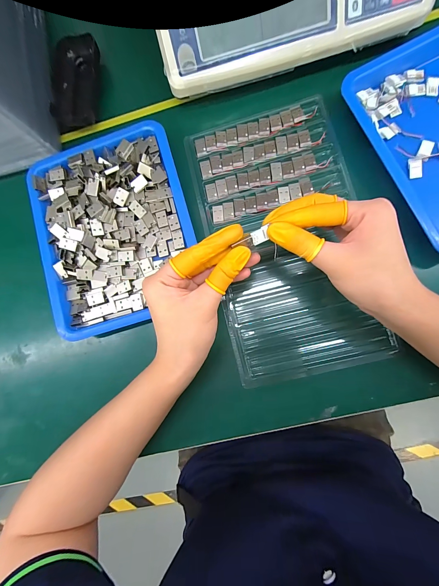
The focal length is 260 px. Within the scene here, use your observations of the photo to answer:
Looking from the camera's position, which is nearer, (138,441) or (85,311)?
(138,441)

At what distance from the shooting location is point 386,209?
0.18 meters

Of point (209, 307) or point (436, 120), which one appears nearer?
point (209, 307)

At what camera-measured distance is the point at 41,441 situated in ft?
0.98

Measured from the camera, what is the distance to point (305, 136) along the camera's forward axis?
0.29 metres

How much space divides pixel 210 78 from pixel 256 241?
20.4 centimetres

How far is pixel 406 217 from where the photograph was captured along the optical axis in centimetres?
25.6

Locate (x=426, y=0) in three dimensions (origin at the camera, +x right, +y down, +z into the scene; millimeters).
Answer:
(202, -286, 253)

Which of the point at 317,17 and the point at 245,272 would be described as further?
the point at 317,17

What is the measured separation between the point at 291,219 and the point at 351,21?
0.774ft

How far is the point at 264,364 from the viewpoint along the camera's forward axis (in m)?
0.28

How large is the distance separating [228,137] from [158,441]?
1.105ft

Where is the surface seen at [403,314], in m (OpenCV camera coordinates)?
(0.130, 0.015, 0.183)

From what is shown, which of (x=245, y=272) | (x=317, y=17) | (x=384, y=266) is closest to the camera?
(x=384, y=266)

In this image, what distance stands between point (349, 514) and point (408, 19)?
49.7 centimetres

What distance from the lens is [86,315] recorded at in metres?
0.29

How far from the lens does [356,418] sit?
16.32 inches

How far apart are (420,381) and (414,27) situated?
36.3 centimetres

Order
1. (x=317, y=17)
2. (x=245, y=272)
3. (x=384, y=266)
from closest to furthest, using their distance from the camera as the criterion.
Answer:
(x=384, y=266) → (x=245, y=272) → (x=317, y=17)

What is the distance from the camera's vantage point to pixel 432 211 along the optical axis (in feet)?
0.88

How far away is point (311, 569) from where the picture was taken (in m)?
0.20

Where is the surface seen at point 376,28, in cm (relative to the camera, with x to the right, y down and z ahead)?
(16.0, -26.9, 26.3)

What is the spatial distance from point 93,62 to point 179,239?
0.847ft
